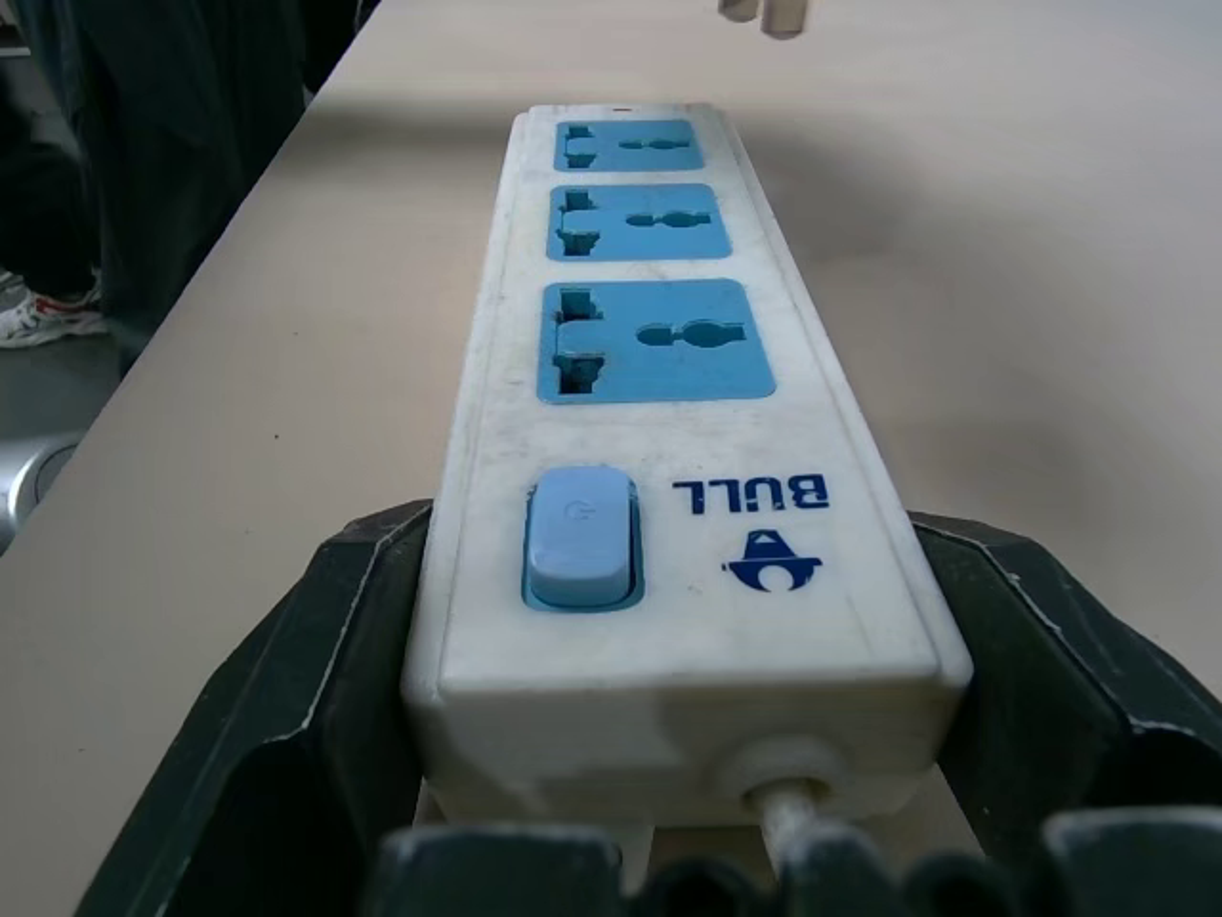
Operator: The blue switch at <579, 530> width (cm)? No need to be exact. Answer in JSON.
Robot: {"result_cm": 1}
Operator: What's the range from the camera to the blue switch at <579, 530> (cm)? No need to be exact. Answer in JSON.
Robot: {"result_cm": 7}
